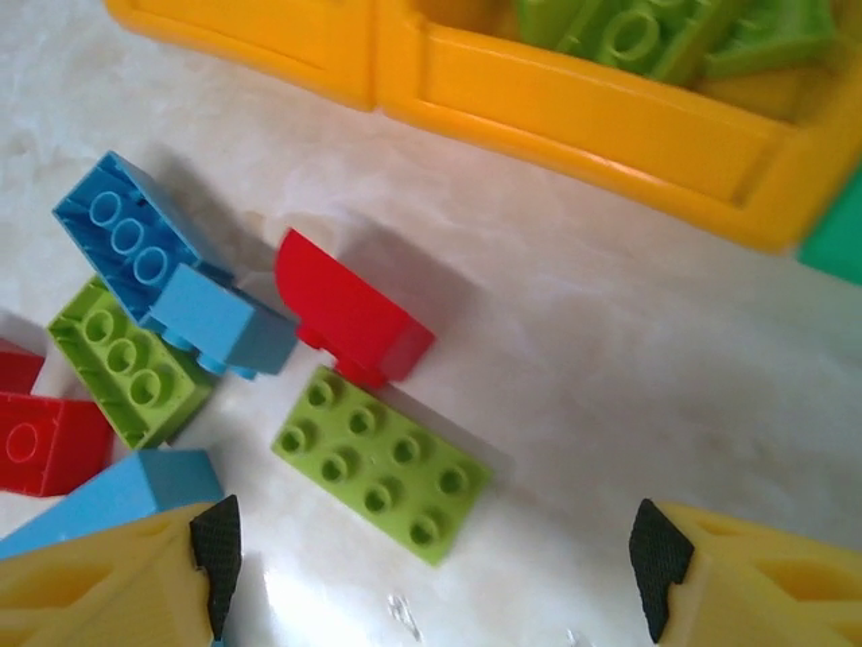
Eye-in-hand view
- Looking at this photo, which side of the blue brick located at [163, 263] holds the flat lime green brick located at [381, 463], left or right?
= right
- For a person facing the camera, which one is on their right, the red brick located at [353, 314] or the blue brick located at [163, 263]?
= the blue brick
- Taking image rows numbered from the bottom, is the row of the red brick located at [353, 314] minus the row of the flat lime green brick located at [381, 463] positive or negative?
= positive
